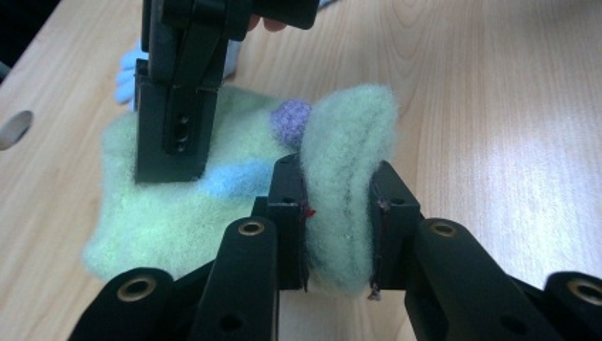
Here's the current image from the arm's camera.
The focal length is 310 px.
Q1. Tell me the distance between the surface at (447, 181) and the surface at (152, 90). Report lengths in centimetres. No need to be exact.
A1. Approximately 15 cm.

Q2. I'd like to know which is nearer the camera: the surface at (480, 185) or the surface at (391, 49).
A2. The surface at (480, 185).

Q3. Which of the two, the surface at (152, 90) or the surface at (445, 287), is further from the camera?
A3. The surface at (152, 90).

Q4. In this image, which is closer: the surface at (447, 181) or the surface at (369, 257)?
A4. The surface at (369, 257).

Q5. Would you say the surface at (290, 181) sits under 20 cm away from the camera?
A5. Yep.

